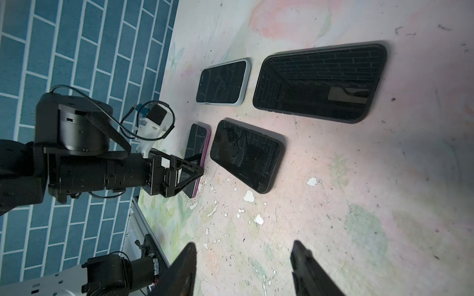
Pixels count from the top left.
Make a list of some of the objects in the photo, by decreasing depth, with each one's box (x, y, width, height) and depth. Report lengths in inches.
black smartphone: [196, 58, 55, 48], 12.3 in
black smartphone: [210, 120, 74, 74], 9.8 in
black smartphone: [253, 44, 134, 79], 7.1 in

